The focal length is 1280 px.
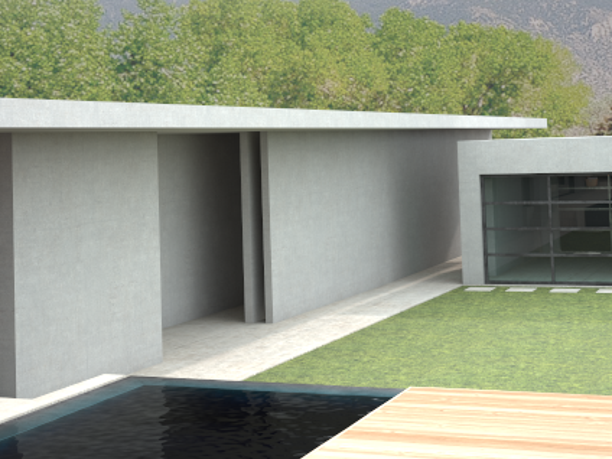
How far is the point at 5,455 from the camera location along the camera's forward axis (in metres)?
9.31

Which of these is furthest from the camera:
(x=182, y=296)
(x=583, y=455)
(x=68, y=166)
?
(x=182, y=296)

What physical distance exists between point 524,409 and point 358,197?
15.0 meters

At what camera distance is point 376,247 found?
2501cm

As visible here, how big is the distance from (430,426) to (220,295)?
13278 mm

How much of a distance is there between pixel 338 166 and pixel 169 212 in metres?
4.12

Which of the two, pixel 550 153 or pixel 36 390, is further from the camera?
pixel 550 153

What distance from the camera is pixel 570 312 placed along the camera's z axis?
2081cm

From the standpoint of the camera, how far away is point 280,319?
20.4 meters

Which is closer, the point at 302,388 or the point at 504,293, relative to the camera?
the point at 302,388

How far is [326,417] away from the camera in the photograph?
10272 millimetres

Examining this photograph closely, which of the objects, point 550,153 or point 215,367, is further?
point 550,153

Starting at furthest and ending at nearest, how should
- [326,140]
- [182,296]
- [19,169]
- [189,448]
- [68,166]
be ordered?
[326,140] > [182,296] > [68,166] > [19,169] > [189,448]

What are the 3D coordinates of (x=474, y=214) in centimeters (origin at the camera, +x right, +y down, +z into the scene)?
(325, -31, 2499)

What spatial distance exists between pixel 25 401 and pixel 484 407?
4.12 metres

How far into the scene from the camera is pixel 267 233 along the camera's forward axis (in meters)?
20.1

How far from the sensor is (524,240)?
24.8 metres

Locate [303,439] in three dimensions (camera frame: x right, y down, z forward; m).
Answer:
(-0.02, 1.51, 9.56)

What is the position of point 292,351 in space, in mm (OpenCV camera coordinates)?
(-189, 1596, 17332)

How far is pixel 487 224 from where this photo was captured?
2507 cm

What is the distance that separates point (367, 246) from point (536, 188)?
342 cm

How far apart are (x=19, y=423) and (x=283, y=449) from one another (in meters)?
2.35

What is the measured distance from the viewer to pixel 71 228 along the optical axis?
1455 centimetres
